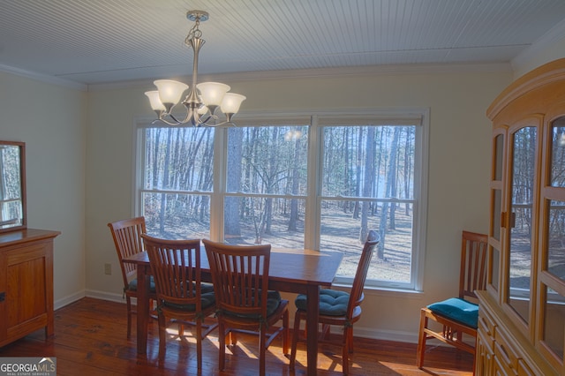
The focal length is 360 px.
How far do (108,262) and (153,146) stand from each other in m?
1.41

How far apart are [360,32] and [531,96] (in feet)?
4.01

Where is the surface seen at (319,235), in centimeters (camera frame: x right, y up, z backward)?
(35, -45, -345)

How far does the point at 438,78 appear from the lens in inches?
122

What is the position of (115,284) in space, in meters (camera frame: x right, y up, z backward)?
(-1.87, -1.08, -4.01)

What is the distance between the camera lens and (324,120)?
3.32 meters

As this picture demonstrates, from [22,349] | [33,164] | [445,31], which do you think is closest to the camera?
[445,31]

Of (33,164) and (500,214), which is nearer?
(500,214)

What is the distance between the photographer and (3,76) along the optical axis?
3.22 metres

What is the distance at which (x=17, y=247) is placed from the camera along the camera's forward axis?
2.83m

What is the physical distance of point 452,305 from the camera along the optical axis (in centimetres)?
265

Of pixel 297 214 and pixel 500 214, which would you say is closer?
pixel 500 214

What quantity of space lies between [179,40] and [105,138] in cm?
196

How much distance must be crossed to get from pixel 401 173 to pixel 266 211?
1332mm

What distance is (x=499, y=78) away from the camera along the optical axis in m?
2.98

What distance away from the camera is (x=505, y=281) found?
5.69 feet

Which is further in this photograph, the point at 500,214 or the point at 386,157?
the point at 386,157

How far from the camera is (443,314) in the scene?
2594mm

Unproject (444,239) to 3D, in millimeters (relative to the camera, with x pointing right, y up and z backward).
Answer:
(1416, -451, -3133)

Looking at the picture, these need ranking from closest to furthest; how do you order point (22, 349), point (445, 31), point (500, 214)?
point (500, 214), point (445, 31), point (22, 349)

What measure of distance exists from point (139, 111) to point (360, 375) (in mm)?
3300

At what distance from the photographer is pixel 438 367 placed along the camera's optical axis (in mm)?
2791

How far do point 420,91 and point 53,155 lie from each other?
365cm
